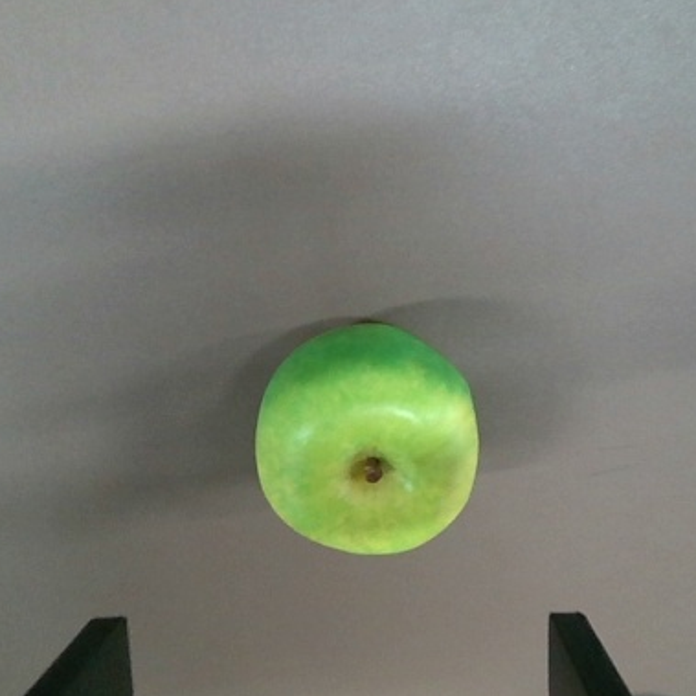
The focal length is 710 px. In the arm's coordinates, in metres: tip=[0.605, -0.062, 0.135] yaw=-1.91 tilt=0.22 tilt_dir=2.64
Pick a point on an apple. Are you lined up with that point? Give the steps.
Apple: at (368, 441)
Spot straight below the gripper: (359, 467)
Offset right in the picture: about 0.003 m
Offset up in the picture: about 0.010 m
Picture right, in the arm's axes = (cos(yaw), sin(yaw)) = (cos(-1.91), sin(-1.91)) = (-0.333, -0.943)
Picture up, in the arm's axes = (-sin(yaw), cos(yaw)) = (0.943, -0.333)
Move = offset right * picture right + offset up * picture up = 0.003 * (-0.333, -0.943) + 0.010 * (0.943, -0.333) = (0.008, -0.006) m
Target = tip + move = (0.605, -0.062) + (0.008, -0.006) = (0.613, -0.068) m
Length of the move = sqrt(0.008^2 + (-0.006)^2) = 0.010 m
Lined up (within 0.02 m)? 0.010 < 0.02, so yes
